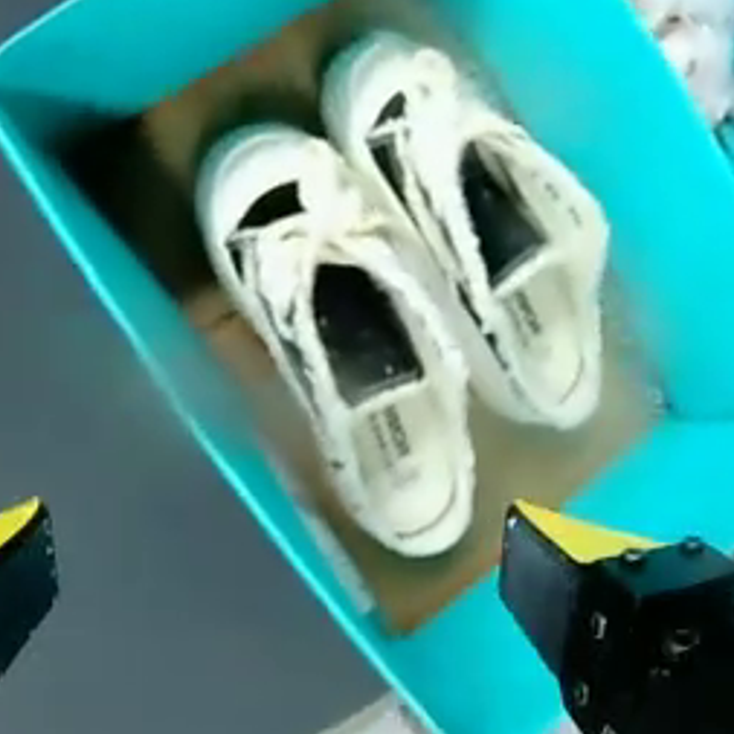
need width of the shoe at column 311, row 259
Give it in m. 0.080 metres
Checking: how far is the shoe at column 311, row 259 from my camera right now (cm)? 29.5 centimetres
